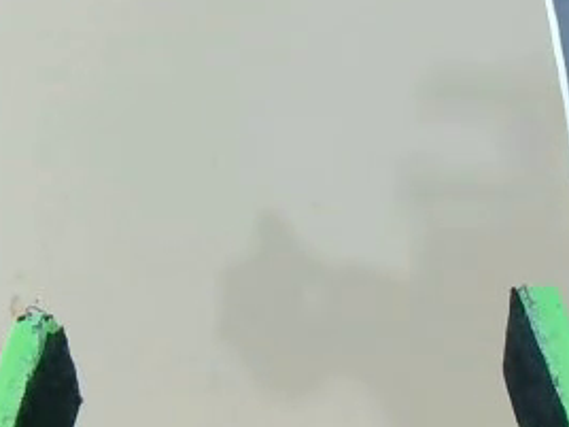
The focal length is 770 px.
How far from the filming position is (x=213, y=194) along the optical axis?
28.0 centimetres

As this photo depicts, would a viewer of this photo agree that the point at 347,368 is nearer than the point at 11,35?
Yes

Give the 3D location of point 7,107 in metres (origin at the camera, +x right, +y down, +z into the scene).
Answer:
(-0.114, -0.042, 0.300)

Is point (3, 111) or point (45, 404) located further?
point (3, 111)

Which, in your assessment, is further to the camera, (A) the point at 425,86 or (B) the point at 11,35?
(B) the point at 11,35

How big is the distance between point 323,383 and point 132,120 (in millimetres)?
120

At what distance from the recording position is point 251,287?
27.5 centimetres

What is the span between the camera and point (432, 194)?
0.861 ft

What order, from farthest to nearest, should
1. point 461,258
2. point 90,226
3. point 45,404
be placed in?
point 90,226
point 461,258
point 45,404

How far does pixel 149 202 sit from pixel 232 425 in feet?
0.288

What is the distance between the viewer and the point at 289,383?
27.1cm

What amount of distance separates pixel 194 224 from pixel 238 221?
0.017 m

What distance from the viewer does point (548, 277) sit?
254mm

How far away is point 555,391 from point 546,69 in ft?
0.578

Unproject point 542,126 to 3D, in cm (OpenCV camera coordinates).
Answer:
(8.9, -2.9, 25.5)

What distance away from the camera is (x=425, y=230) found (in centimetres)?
26.3

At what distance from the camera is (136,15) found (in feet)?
0.946

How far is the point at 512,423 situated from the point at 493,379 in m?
0.018

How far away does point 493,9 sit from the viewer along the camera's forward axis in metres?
0.259

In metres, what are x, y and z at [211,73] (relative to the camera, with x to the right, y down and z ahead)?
(-0.027, -0.052, 0.281)

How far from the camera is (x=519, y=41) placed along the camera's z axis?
0.257 m

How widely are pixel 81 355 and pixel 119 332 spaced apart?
20mm

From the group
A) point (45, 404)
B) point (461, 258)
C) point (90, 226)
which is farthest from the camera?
point (90, 226)
